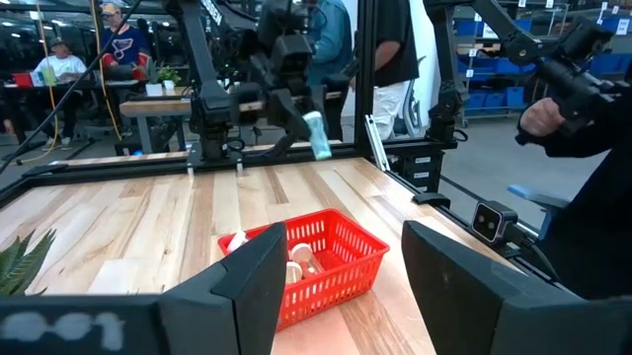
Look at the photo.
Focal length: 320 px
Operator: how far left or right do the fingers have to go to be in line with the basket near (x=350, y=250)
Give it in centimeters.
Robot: That's 2.7 centimeters to the right.
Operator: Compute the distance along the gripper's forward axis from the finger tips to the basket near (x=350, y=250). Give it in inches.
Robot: Still 9.4 inches.
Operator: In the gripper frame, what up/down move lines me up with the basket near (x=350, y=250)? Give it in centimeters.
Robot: It's 15.5 centimeters down in the gripper's frame.
